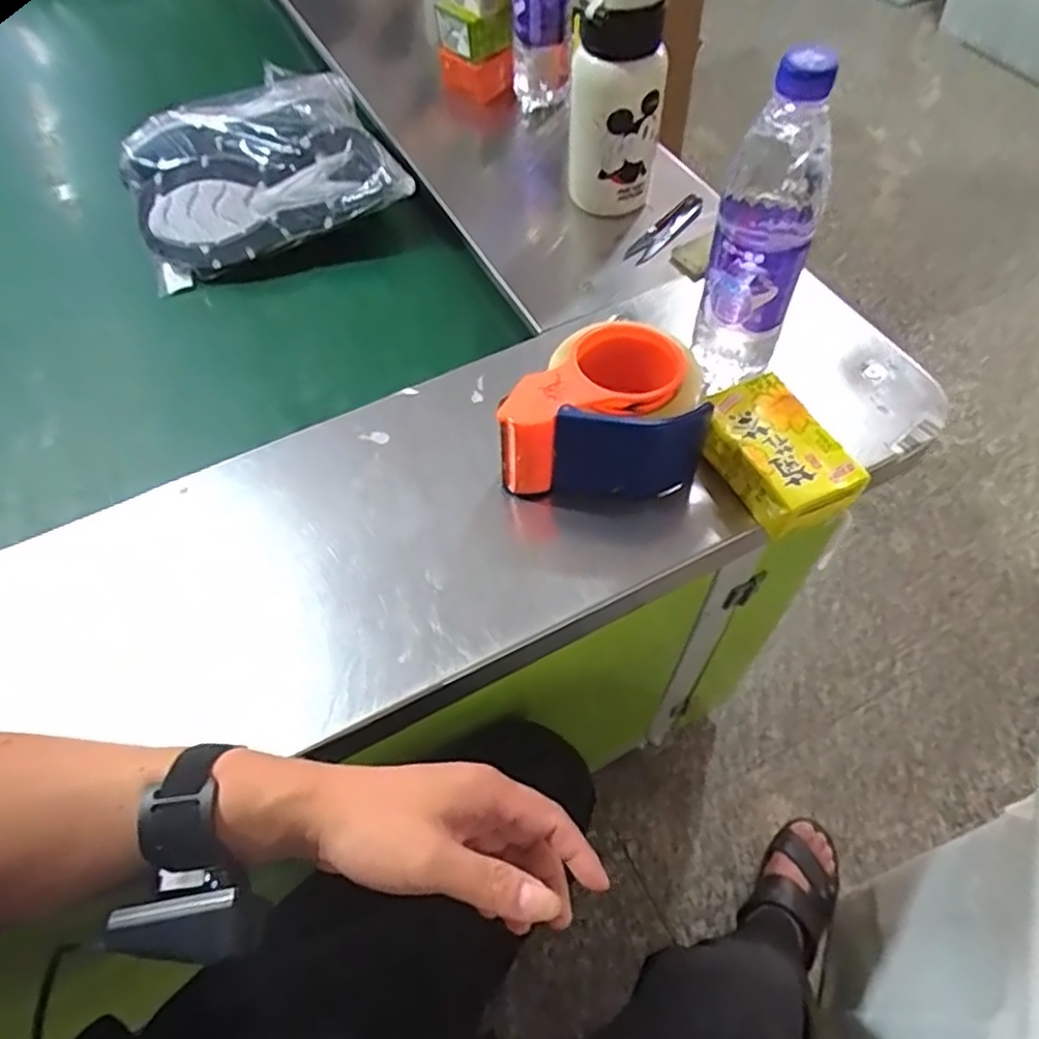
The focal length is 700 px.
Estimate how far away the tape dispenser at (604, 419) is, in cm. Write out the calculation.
Opposite edges: (496, 410), (712, 408)
Physical span ≈ 15.3 cm
Apparent span = √((712 - 496)² + (410 - 408)²) = 216 px
Distance = focal length · physical span / apparent span = 700 · 15.3 / 216 = 49.6 cm
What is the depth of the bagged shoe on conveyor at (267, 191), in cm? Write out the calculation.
Opposite edges: (159, 286), (411, 176)
Physical span ≈ 26.4 cm
Apparent span = √((411 - 159)² + (286 - 176)²) = 275 px
Distance = focal length · physical span / apparent span = 700 · 26.4 / 275 = 67.2 cm
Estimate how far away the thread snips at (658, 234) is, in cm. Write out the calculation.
Opposite edges: (626, 260), (699, 196)
Physical span ≈ 9.2 cm
Apparent span = √((699 - 626)² + (260 - 196)²) = 97 px
Distance = focal length · physical span / apparent span = 700 · 9.2 / 97 = 66.4 cm
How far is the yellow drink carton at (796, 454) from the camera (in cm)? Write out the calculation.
Opposite edges: (714, 395), (831, 517)
Physical span ≈ 11.6 cm
Apparent span = √((831 - 714)² + (517 - 395)²) = 169 px
Distance = focal length · physical span / apparent span = 700 · 11.6 / 169 = 48.0 cm
